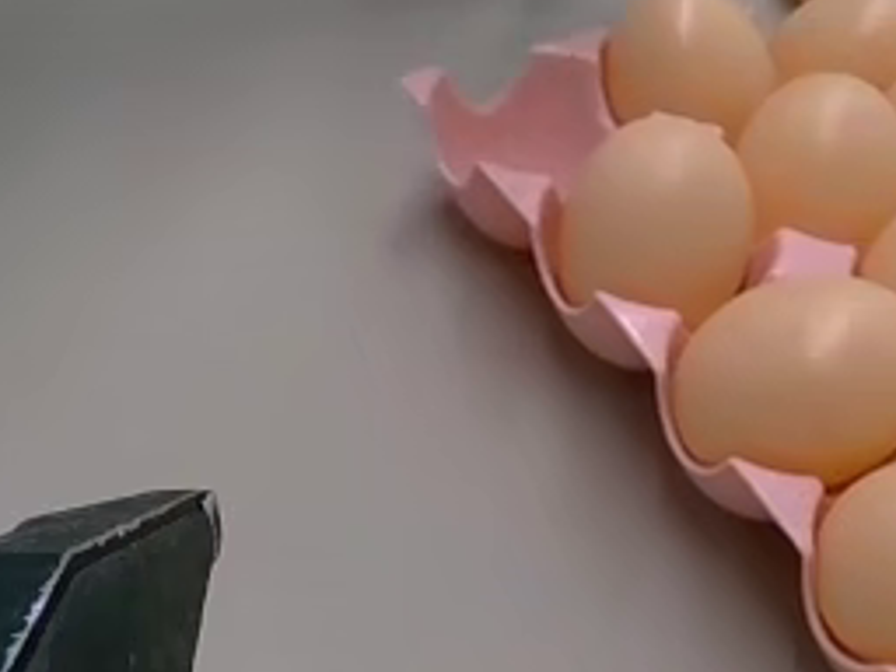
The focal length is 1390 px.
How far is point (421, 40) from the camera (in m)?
0.375
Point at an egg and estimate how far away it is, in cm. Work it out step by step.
Location: (806, 379)
Edges: (786, 470), (819, 276)
Size in pixels = √((819 − 786)² + (470 − 276)²) = 197 px
Real size ≈ 3.9 cm
Distance from the camera = focal length × real size ÷ size in pixels = 1390 × 3.9 ÷ 197 = 27.5 cm
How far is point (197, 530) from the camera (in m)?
0.101
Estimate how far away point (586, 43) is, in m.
0.338
